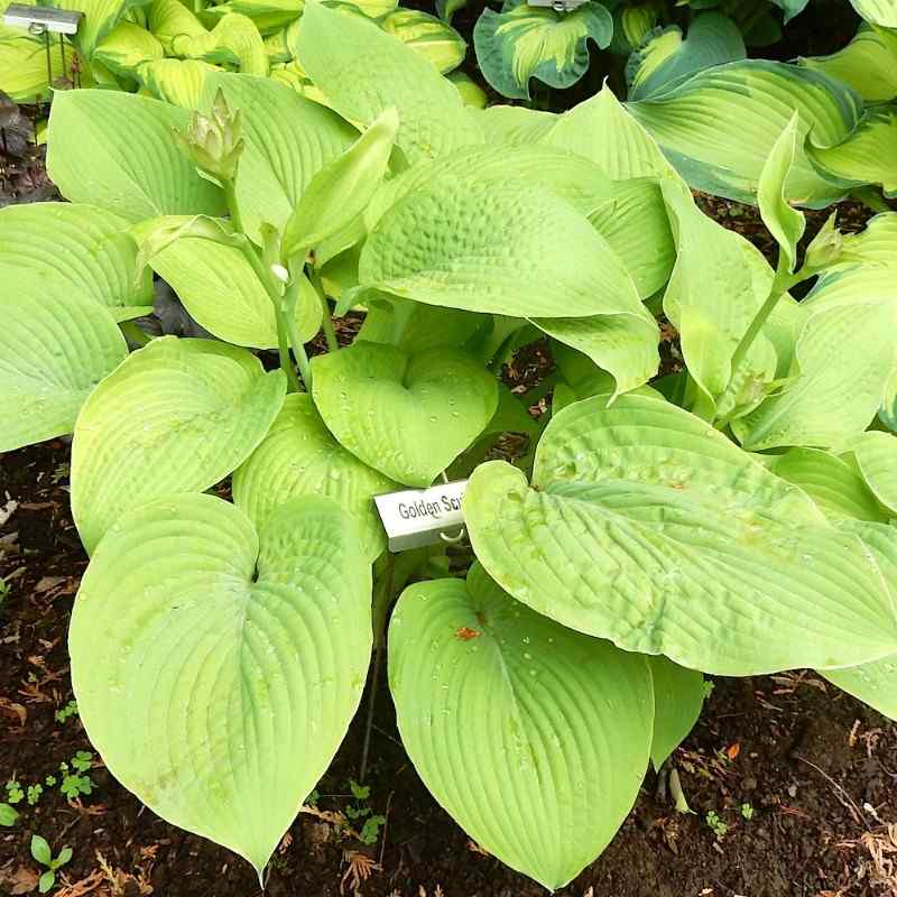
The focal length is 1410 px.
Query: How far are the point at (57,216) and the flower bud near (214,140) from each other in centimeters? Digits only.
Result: 27.8
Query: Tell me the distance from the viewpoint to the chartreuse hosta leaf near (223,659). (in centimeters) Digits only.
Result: 98.7
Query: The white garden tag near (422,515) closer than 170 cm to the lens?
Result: yes
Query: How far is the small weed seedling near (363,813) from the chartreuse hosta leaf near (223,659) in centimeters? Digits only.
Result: 31.1
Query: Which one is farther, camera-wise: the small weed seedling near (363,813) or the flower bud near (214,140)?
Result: small weed seedling
